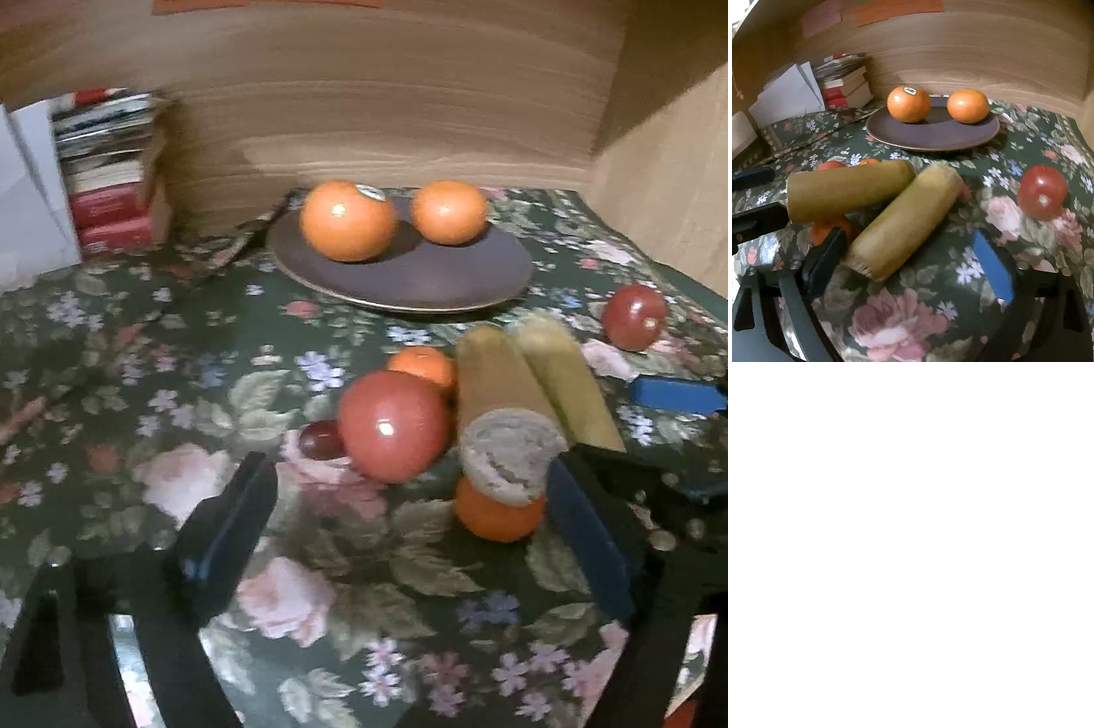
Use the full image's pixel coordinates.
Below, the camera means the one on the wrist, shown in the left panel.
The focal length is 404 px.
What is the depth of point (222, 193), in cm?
34.6
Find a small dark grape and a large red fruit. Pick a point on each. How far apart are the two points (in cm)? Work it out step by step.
Small dark grape: at (321, 442), depth ≈ 17.3 cm
Large red fruit: at (393, 424), depth ≈ 15.0 cm
Offset across the image ≈ 3.6 cm
Depth offset = 17.3 - 15.0 = 2.3 cm
Straight-line distance = sqrt(offset across the image^2 + depth offset^2) = sqrt(3.6^2 + 2.3^2) = 4.3 cm
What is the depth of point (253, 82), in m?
0.28
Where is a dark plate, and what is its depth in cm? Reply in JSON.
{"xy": [466, 280], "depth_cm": 28.9}
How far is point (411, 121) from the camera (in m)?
0.37
